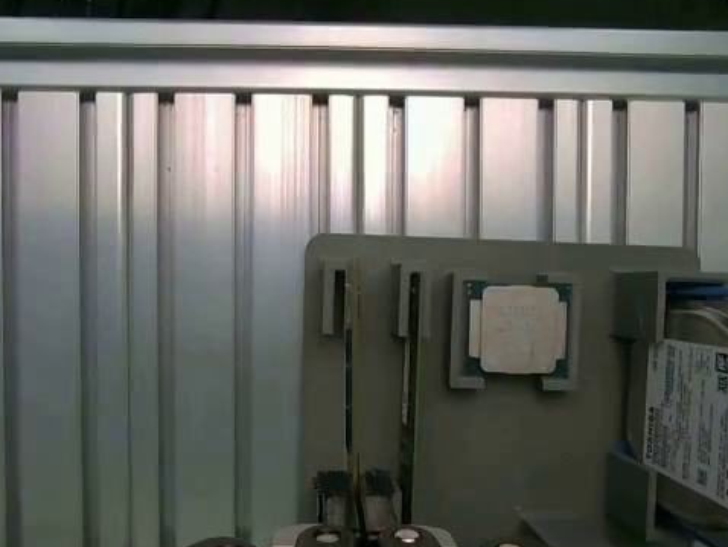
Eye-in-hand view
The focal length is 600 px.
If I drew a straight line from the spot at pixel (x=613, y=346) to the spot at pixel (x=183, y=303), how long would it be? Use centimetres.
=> 22.4 cm
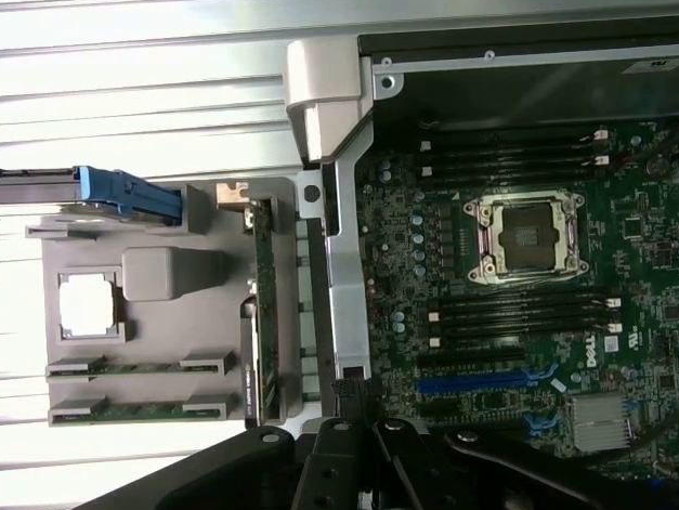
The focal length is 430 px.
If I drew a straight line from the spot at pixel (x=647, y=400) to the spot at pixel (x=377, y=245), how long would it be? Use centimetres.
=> 26.6 cm
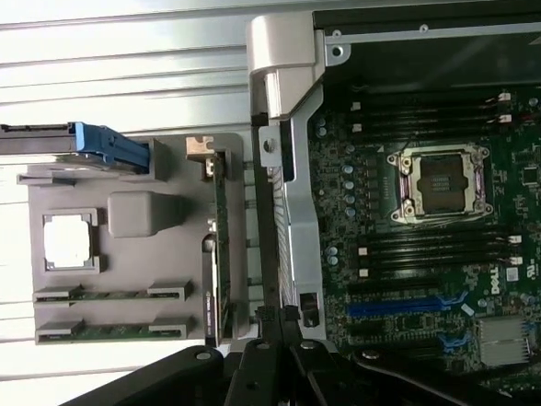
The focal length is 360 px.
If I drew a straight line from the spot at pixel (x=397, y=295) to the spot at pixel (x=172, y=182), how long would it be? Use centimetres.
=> 25.0 cm
